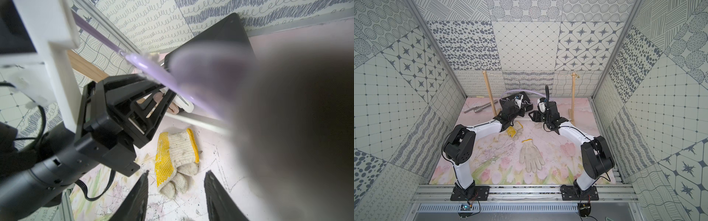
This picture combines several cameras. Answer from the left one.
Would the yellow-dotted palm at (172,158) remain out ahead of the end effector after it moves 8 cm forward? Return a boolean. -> true
